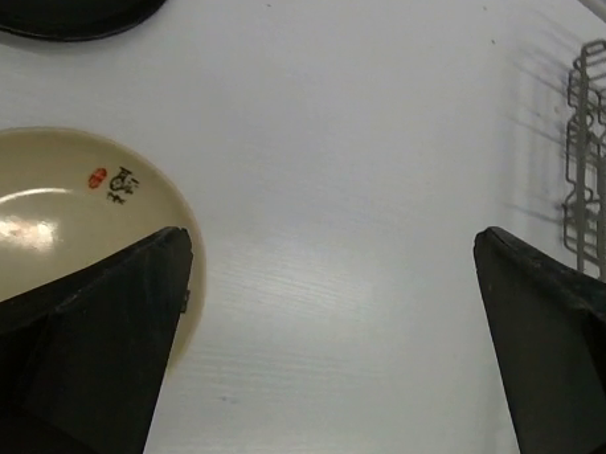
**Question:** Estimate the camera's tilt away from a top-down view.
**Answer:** 29°

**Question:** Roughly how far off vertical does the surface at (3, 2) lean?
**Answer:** 74°

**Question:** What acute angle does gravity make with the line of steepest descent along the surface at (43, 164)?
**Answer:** 74°

